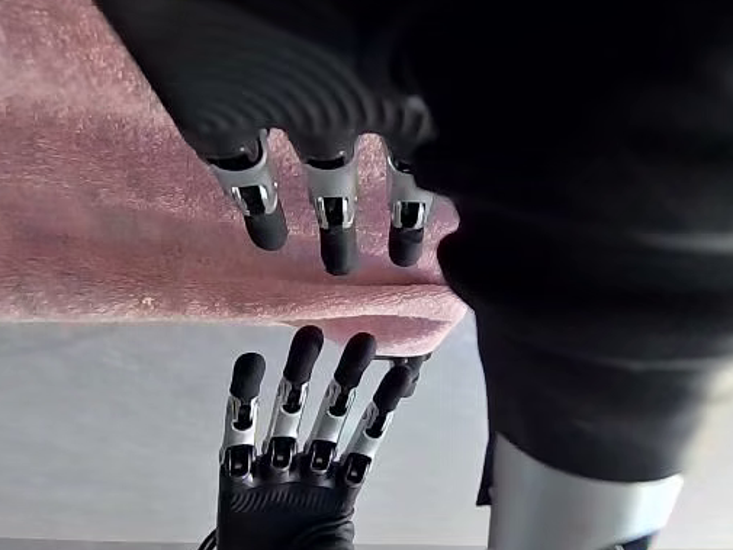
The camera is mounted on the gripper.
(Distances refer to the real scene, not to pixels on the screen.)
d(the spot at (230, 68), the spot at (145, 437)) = 50 cm
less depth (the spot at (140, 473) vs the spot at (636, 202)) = The spot at (636, 202)
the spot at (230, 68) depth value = 8 cm
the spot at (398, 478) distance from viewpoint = 60 cm
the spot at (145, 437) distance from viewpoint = 47 cm
